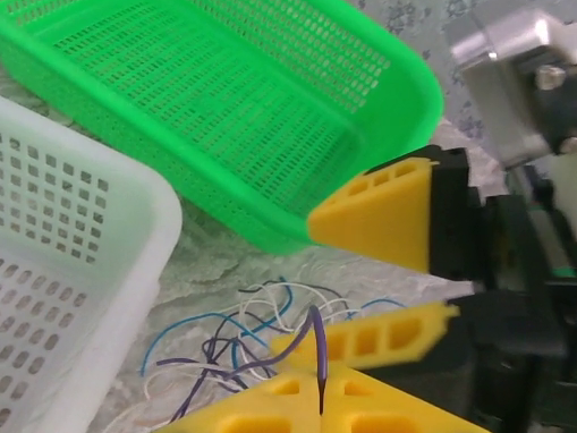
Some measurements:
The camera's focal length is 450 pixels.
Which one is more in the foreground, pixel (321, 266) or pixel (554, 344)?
pixel (554, 344)
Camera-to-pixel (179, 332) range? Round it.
~13 in
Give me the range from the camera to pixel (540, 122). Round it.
~4 in
